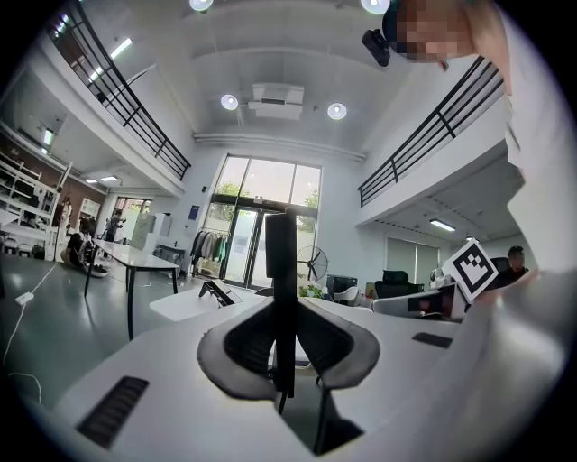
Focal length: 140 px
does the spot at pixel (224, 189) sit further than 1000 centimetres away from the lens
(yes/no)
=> No.
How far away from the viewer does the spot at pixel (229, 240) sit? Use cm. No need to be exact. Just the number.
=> 390
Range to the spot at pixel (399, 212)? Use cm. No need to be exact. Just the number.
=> 302
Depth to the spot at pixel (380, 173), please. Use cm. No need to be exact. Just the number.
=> 321
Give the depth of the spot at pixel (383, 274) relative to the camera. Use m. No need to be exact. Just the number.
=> 1.36
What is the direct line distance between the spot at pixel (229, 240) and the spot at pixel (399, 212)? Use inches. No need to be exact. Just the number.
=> 193
